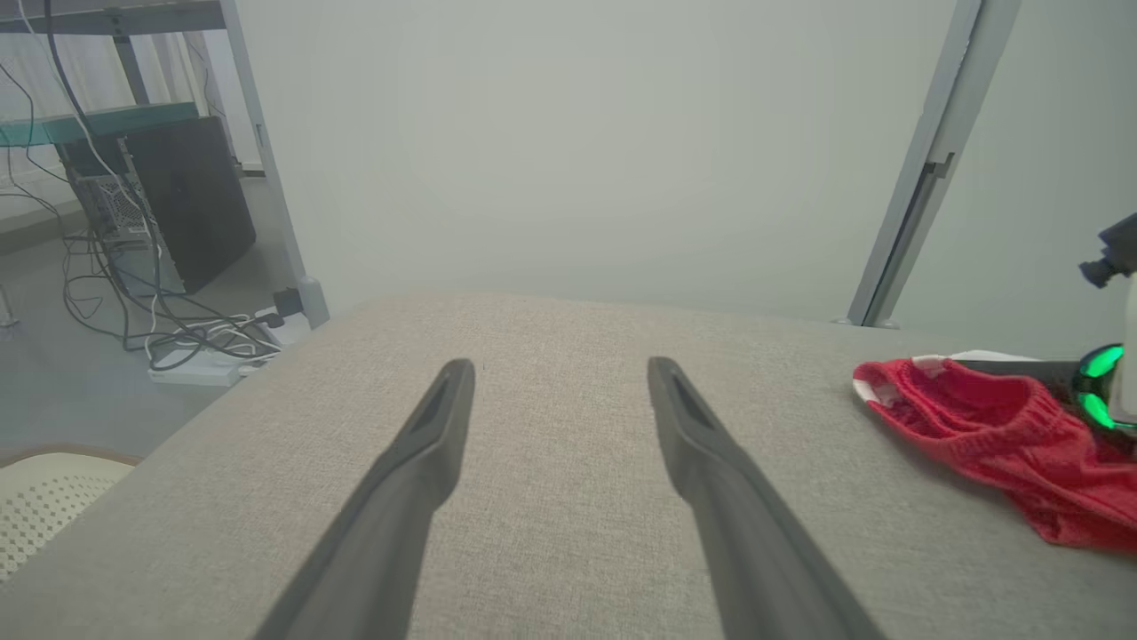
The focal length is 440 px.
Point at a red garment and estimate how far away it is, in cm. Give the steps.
Location: (984, 420)
Edges: (981, 482), (1047, 390)
Size in pixels = √((1047 - 981)² + (482 - 390)²) = 113 px
Physical size ≈ 5.8 cm
Depth = focal length · physical size / size in pixels = 440 · 5.8 / 113 = 22.6 cm
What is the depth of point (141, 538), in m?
0.211
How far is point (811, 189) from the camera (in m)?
0.598
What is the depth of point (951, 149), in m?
0.559
